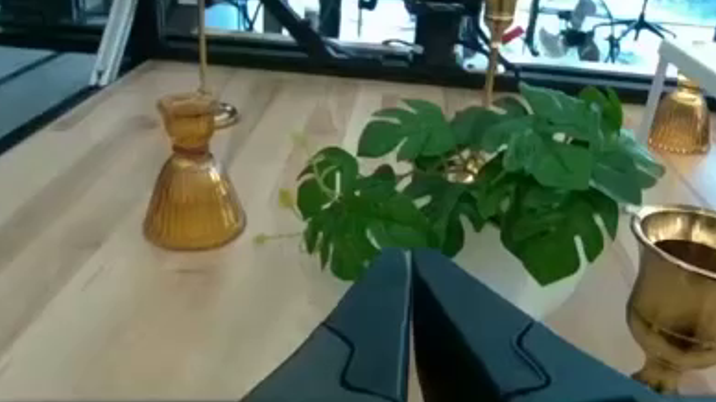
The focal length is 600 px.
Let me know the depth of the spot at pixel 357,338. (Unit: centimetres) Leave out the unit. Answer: 7.1
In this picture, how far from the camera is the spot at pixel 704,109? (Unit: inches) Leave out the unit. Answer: 23.5
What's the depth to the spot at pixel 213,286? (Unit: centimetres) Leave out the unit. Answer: 36.0
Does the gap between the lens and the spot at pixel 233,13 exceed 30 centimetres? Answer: Yes.
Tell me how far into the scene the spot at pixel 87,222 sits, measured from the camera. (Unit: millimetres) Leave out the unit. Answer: 412
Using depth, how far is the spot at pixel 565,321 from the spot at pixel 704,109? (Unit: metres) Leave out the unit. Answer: 0.371
